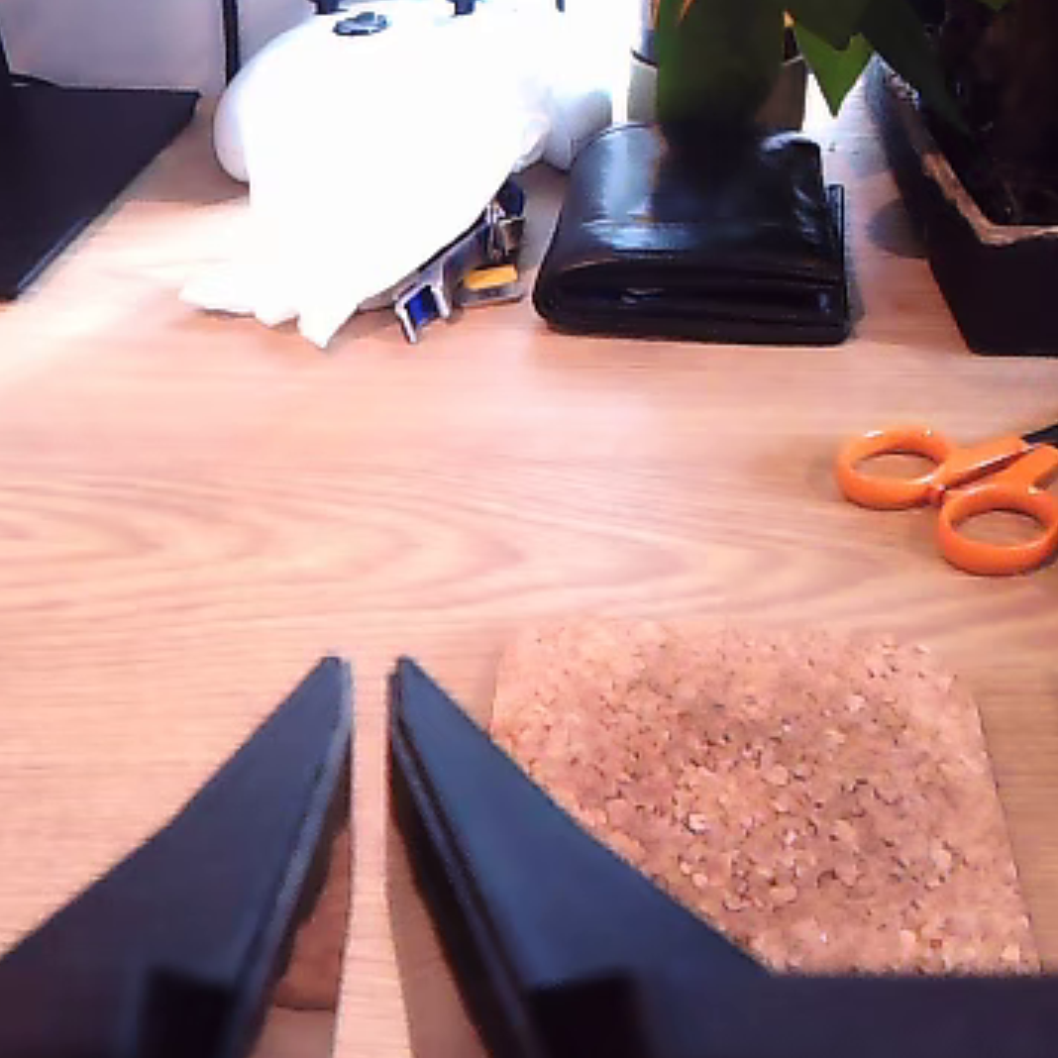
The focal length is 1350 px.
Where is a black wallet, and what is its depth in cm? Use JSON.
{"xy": [699, 230], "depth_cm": 42.6}
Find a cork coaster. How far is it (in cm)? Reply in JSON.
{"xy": [792, 777], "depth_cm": 27.1}
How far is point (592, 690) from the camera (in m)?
0.296
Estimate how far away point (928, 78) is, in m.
0.396
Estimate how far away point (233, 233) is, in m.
0.515
